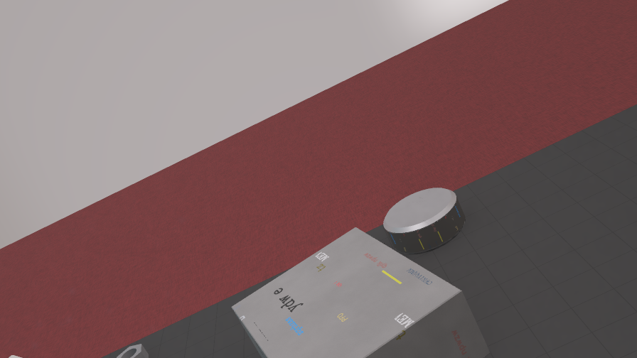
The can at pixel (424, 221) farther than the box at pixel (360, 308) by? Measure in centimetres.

15.0 cm.

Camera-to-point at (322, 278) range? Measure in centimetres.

67.0 cm.

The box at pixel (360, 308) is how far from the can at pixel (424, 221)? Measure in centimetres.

18.0 cm.

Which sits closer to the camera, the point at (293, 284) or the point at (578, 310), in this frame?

The point at (578, 310).

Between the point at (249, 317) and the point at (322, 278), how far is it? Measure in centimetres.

7.6 cm.

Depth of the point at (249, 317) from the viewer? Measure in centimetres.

66.7 cm.

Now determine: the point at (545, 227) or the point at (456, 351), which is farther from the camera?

The point at (545, 227).

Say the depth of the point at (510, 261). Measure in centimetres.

67.5 cm.

